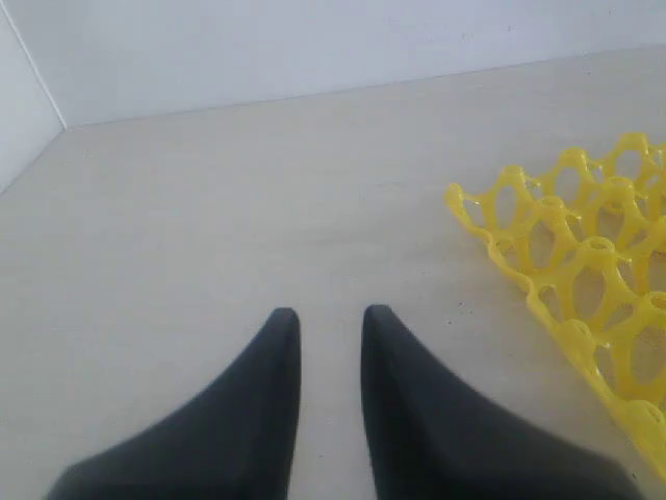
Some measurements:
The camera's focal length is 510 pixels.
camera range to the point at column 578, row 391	0.28 metres
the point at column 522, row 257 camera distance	0.37 metres
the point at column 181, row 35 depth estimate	0.64 metres
